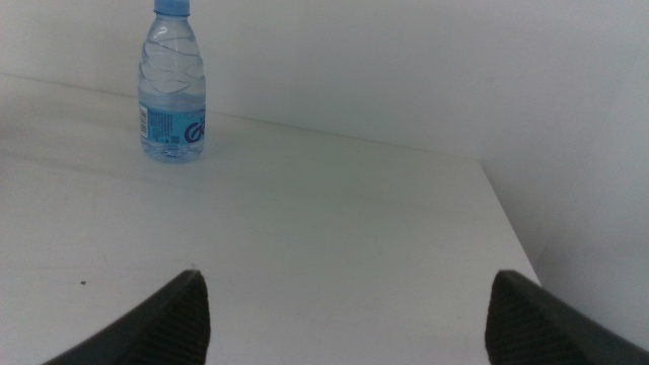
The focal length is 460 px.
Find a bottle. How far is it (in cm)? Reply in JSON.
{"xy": [172, 79], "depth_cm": 45.8}
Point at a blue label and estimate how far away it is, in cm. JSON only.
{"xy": [167, 127], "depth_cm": 48.0}
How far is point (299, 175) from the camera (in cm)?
52.7
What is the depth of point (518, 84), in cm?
61.0
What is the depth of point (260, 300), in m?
0.35
